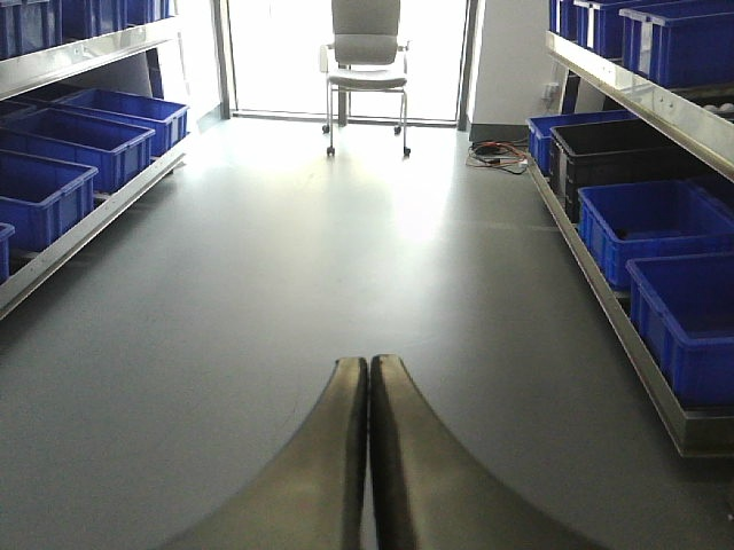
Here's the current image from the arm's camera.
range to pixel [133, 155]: 2.296 m
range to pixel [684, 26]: 1.267 m
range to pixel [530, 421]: 1.444 m
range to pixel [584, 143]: 2.185 m
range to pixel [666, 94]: 1.303 m
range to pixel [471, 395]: 1.528 m
